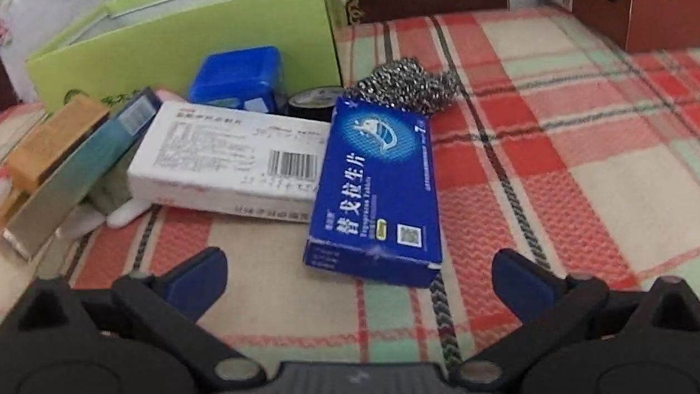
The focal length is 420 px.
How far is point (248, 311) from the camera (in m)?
0.169
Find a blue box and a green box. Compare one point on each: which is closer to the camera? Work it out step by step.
Blue box: at (376, 193), depth ≈ 18.1 cm
Green box: at (190, 34), depth ≈ 26.8 cm
Comparison: 18.1 < 26.8
Closer to the camera: blue box
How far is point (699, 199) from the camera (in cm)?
17.5
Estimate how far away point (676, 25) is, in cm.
28.6
